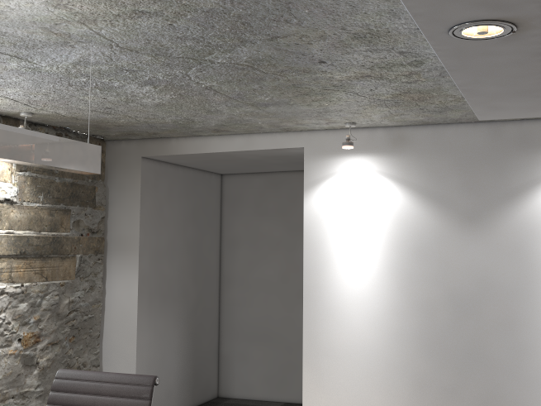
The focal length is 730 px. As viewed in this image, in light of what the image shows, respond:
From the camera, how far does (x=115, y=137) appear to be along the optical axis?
18.1 feet

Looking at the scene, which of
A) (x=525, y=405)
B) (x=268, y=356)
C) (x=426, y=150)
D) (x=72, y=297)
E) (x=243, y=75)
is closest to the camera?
(x=243, y=75)

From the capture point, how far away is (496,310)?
14.8 feet

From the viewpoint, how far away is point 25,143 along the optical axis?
8.34 ft

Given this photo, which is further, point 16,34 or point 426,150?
point 426,150

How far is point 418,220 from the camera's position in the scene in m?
4.73

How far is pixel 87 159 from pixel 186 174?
3.31m

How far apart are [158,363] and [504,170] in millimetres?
2990

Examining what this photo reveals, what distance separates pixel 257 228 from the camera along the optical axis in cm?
664

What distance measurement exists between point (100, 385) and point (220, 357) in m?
3.77

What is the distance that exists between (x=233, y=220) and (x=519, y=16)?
483 cm

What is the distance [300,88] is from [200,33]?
3.33ft

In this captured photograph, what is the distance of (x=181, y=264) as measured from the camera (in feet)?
20.0

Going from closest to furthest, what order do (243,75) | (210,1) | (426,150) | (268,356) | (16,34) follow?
(210,1)
(16,34)
(243,75)
(426,150)
(268,356)

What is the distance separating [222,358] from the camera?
21.9 feet

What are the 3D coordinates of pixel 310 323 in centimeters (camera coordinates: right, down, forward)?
(27, 81, 496)

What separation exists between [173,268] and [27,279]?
139cm

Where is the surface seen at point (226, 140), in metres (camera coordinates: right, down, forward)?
(-0.31, -0.45, 5.28)

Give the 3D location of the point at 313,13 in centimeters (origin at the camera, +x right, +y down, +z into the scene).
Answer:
(15, -66, 252)

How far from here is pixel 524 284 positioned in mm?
4457

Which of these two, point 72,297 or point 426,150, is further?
point 72,297

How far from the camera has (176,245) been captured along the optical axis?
19.7ft

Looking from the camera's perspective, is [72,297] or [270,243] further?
[270,243]
